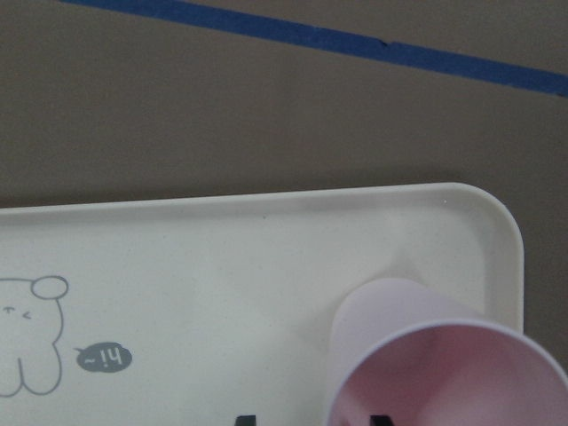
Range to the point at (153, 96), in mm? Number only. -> 196
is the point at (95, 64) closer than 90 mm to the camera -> no
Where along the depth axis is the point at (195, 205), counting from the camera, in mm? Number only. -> 194
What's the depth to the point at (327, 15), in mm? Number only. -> 190
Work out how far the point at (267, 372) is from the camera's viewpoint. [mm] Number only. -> 207
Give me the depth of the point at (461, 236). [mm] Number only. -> 198
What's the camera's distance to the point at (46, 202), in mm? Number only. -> 202
